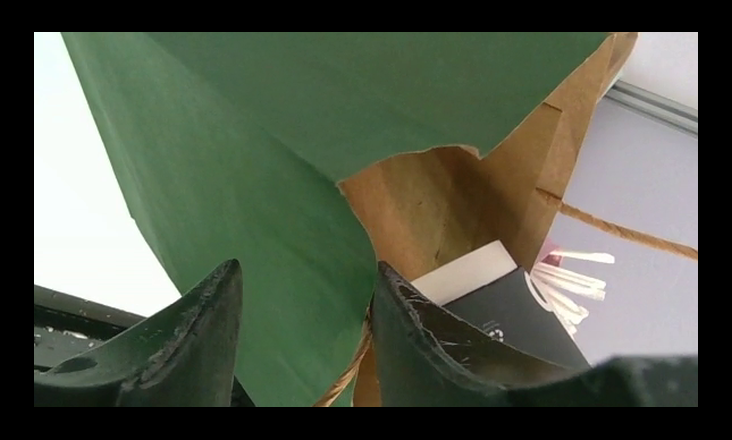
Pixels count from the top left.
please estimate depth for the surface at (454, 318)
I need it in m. 0.102
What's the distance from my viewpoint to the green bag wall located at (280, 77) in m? 0.137
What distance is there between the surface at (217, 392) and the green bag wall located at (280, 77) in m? 0.086
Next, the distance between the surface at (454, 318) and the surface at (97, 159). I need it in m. 0.321
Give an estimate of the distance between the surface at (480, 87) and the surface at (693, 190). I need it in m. 0.858
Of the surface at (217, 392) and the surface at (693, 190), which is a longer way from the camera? surface at (693, 190)
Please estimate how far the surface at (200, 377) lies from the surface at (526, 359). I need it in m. 0.059
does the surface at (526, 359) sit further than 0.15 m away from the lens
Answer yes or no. No.
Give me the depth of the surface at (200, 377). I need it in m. 0.092
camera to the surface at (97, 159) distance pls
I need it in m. 0.334
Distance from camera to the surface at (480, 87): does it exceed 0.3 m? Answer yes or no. No.
